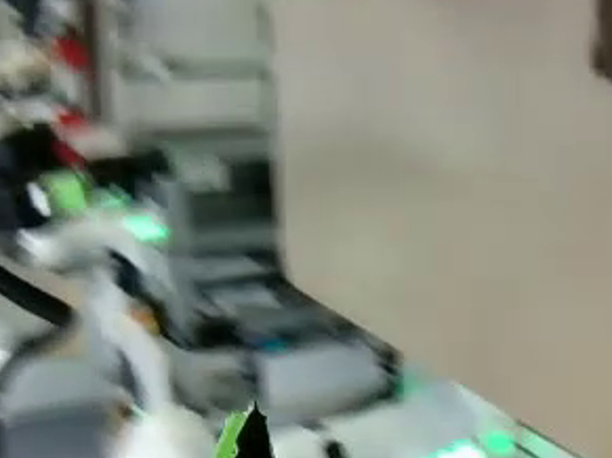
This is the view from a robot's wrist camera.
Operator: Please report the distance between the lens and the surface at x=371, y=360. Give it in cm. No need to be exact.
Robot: Around 229 centimetres.
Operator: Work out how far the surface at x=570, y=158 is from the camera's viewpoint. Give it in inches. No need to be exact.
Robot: Close to 19 inches.
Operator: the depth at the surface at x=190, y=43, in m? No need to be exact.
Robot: I'd estimate 3.43 metres.
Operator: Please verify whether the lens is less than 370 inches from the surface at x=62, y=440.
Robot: Yes.
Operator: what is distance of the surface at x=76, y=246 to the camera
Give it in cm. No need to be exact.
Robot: 214 centimetres or so.
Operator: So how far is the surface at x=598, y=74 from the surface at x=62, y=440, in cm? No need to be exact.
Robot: Straight line: 534 centimetres.
